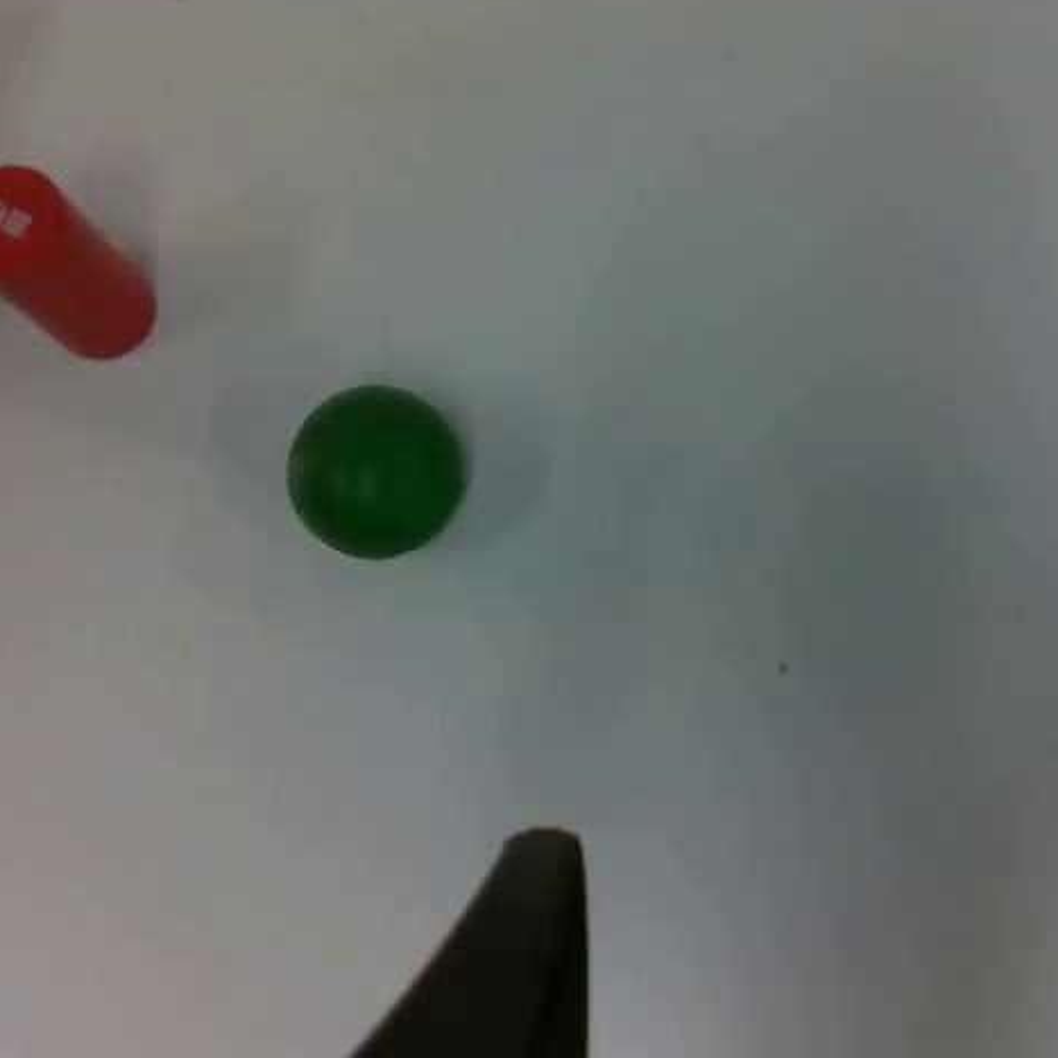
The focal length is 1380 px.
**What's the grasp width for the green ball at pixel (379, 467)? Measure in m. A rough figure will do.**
0.04 metres.

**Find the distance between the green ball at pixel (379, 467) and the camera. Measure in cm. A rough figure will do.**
34 centimetres.

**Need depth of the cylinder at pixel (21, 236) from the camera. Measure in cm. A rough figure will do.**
33 centimetres.

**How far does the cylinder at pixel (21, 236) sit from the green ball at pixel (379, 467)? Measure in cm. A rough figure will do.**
10 centimetres.

